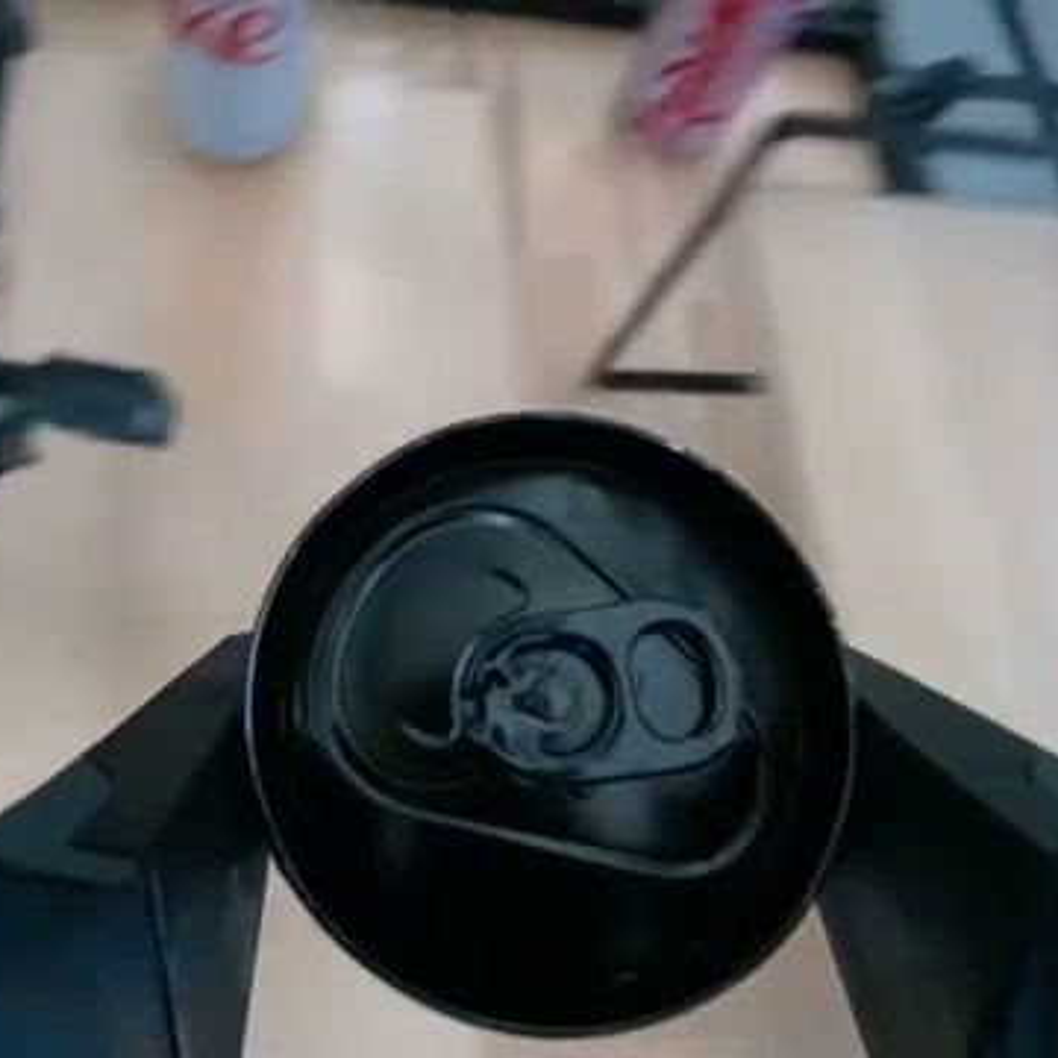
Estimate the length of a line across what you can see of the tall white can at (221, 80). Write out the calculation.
Real span ≈ 6.1 cm
Edges: (168, 80), (304, 80)
Apparent span = 304 − 168 = 136 px
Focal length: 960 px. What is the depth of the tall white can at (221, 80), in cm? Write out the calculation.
Depth = focal length × real span / apparent span = 960 × 6.1 / 136 = 43.1 cm
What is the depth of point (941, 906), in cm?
7.4
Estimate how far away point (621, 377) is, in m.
0.48
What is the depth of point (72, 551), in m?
0.40
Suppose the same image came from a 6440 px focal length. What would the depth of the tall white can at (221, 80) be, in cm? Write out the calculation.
Depth = focal length × real span / apparent span = 6440 × 6.1 / 136 = 288.9 cm
